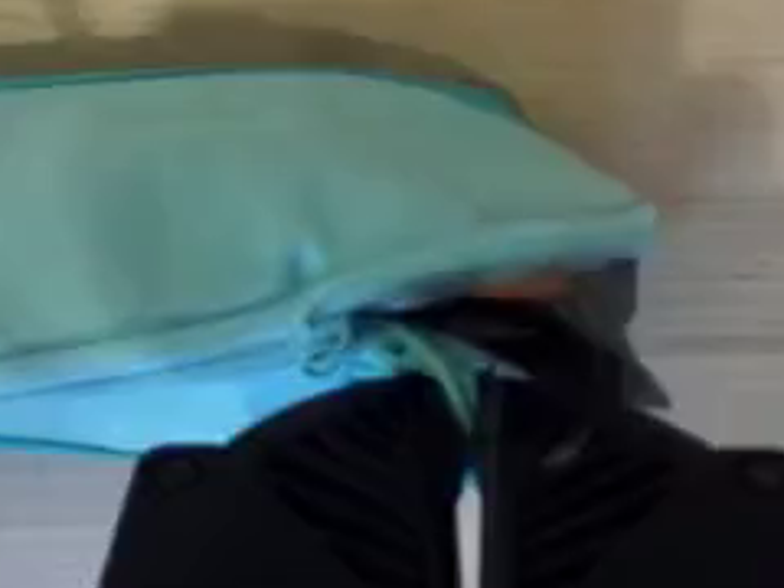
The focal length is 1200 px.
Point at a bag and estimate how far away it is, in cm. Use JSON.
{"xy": [53, 243], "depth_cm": 20.7}
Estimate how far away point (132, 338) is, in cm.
20.0
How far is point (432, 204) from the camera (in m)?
0.206
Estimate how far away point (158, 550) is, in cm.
15.2
